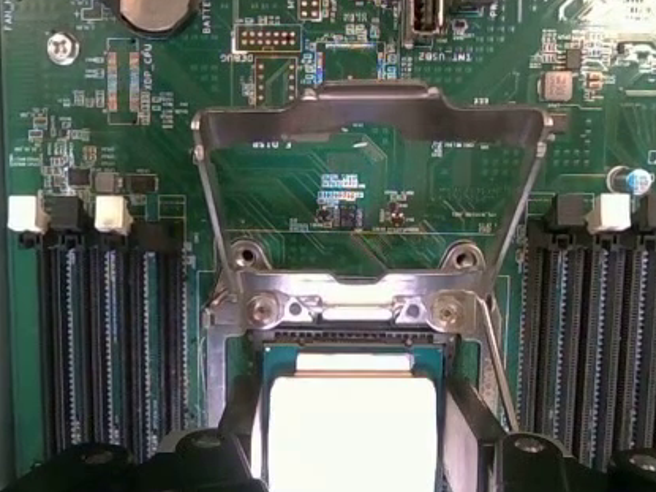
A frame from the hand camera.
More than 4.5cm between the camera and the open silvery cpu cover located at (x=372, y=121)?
Yes
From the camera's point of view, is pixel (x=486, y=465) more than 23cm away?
No
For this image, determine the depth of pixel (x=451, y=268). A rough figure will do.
~16cm
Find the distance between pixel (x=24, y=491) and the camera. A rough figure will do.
~9cm
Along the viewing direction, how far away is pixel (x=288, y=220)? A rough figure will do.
~16cm
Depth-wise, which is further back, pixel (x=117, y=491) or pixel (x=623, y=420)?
Pixel (x=623, y=420)
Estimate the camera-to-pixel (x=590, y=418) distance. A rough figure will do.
~16cm
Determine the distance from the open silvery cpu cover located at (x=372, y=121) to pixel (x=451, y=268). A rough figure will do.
~6cm
